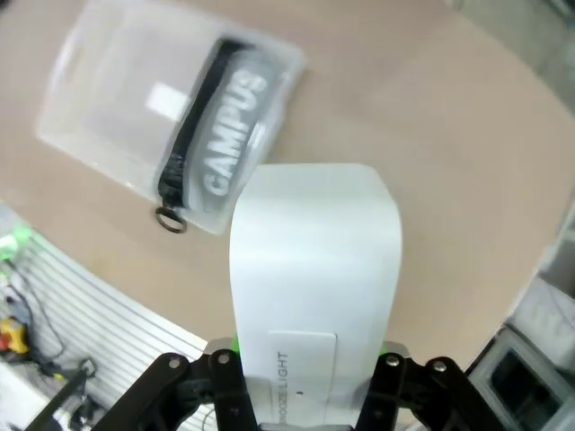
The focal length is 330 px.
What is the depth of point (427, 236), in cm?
40.6
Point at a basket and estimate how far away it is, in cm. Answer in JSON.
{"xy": [99, 153], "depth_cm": 38.9}
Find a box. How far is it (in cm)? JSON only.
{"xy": [314, 269], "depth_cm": 8.8}
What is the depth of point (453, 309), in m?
0.426
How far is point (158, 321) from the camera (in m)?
0.607
